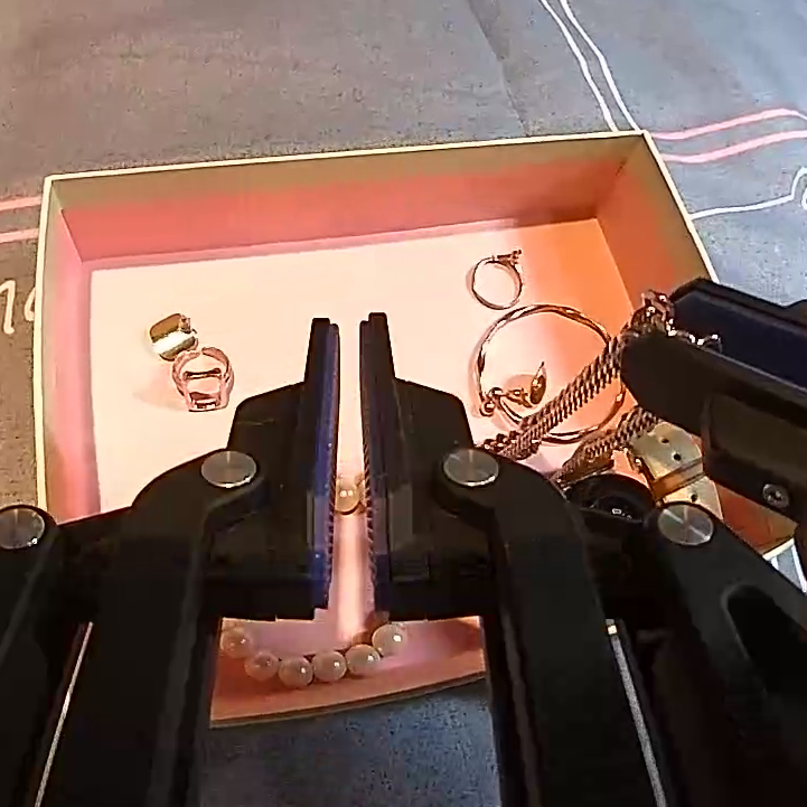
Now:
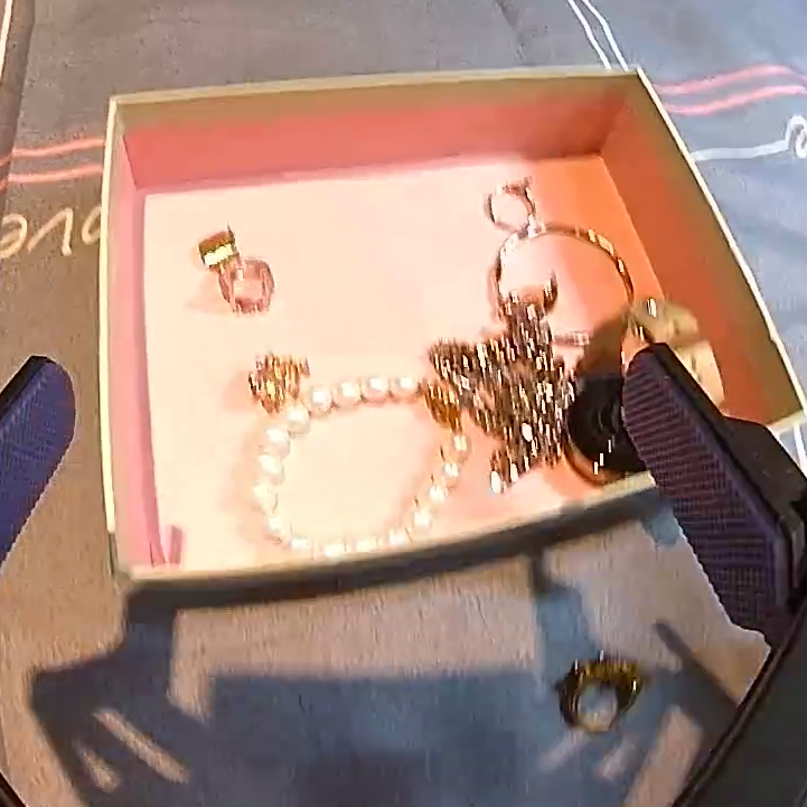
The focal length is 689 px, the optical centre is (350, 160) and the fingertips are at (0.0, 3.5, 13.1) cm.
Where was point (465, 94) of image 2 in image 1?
[449, 160]
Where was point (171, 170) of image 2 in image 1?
[120, 243]
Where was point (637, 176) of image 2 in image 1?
[634, 240]
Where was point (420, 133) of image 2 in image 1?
[398, 200]
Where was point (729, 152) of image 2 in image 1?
[733, 209]
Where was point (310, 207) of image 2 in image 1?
[273, 283]
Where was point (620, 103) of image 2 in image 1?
[621, 165]
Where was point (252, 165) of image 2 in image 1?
[210, 236]
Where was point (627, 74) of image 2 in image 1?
[630, 134]
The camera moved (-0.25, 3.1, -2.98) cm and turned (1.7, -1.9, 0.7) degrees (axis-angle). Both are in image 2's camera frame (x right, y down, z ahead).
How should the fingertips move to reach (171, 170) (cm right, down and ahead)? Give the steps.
Match in image 1: (120, 243)
Lens distortion: small
Corrected for the turn = (120, 243) rotated by (-1.7, 1.9, -0.7) degrees = (145, 265)
Parallax in y = 265 - 170 = 95 px
Pixels from centre = 265 - 160 = 105 px
Depth = (focal length · move down - pixels from centre · move ahead) / parallax = (689 · 3.1 - 105 · (-2.98)) / 95 = (2135.9 - (-312.9)) / 95 = 2448.8 / 95 = 25.8 cm
Right of the camera ≈ -6.9 cm
Down from the camera ≈ 0.4 cm
From the fingertips = (right, down, depth) - fingertips = (-6.9, 0.4, 25.8) - (0.0, 3.5, 13.1) = (-6.9, -3.1, 12.7) cm
Is that point where the fingertips would close? no
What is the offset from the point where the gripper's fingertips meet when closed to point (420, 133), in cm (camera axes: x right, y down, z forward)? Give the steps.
Match in image 1: (398, 200)
Lens distortion: small
Corrected for the turn = (398, 200) rotated by (-1.7, 1.9, -0.7) degrees = (422, 220)
Parallax in y = 220 - 133 = 87 px
Pixels from centre = 220 - 160 = 60 px
Depth = (focal length · move down - pixels from centre · move ahead) / parallax = (689 · 3.1 - 60 · (-2.98)) / 87 = (2135.9 - (-178.8)) / 87 = 2314.7 / 87 = 26.6 cm
Right of the camera = (x - centre x) · depth / focal length = (420 - 350) · 26.6 / 689 = 2.7 cm
Down from the camera = (y - centre y) · depth / focal length = (133 - 160) · 26.6 / 689 = -1.0 cm
From the fingertips = (right, down, depth) - fingertips = (2.7, -1.0, 26.6) - (0.0, 3.5, 13.1) = (2.7, -4.5, 13.5) cm
Is that point where the fingertips would close? no
